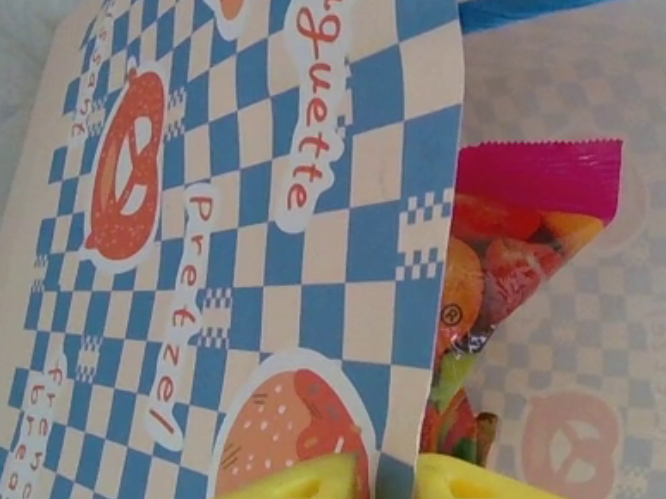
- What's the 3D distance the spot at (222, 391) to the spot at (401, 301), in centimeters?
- Straight line: 5.8 centimeters.
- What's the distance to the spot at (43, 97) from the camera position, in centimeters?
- It's roughly 31.2 centimeters from the lens.
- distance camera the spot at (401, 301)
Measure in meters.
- It's about 0.101 meters away.
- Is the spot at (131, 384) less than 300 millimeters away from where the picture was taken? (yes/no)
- Yes
